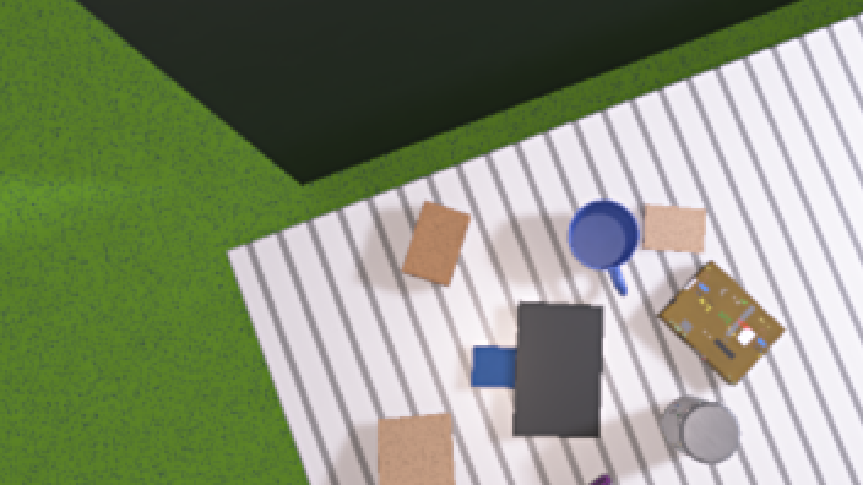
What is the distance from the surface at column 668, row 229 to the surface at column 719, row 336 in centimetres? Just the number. 14.1
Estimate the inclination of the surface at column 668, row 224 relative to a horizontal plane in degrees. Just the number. 9
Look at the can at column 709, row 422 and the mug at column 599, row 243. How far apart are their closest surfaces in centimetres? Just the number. 13.3
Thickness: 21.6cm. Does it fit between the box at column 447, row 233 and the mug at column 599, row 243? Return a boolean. False
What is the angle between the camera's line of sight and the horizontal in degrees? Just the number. 83
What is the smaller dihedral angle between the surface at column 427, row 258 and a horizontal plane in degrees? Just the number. 0
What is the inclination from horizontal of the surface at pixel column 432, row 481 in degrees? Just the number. 24
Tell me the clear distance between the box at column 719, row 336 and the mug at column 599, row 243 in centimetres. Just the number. 4.5
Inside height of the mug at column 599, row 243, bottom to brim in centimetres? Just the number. 6.3
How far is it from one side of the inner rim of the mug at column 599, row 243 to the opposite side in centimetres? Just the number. 7.8
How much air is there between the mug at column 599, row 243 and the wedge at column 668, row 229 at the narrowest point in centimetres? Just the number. 1.8
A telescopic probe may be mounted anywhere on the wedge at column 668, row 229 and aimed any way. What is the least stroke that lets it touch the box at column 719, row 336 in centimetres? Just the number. 1.0
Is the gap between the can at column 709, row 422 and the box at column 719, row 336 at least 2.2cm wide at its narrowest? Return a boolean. True
